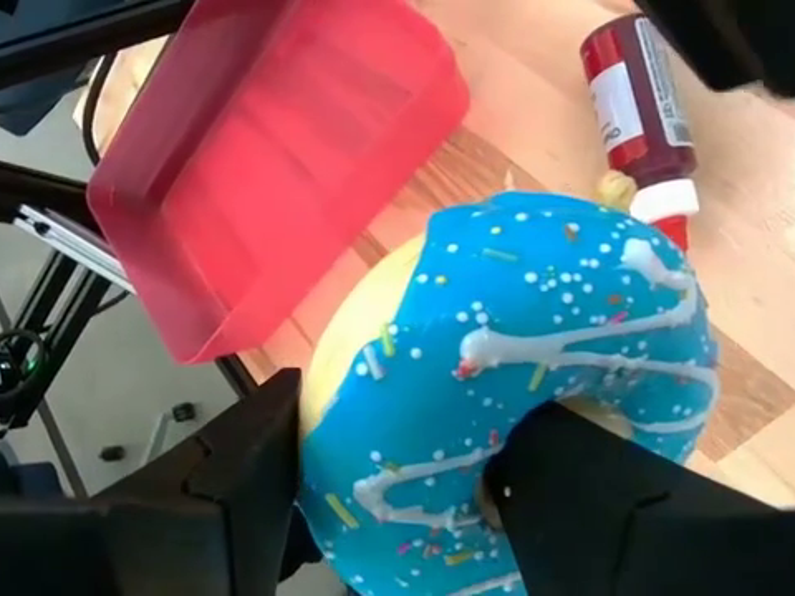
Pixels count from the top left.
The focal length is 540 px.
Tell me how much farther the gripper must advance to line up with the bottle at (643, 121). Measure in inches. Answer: Roughly 6.3 inches
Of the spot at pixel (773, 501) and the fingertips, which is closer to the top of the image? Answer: The fingertips
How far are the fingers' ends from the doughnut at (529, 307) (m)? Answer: Roughly 0.042 metres
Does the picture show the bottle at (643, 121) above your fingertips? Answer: Yes
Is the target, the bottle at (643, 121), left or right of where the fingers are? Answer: Right
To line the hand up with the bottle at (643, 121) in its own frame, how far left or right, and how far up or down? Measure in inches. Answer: Right by 5.0 inches, then up by 1.8 inches
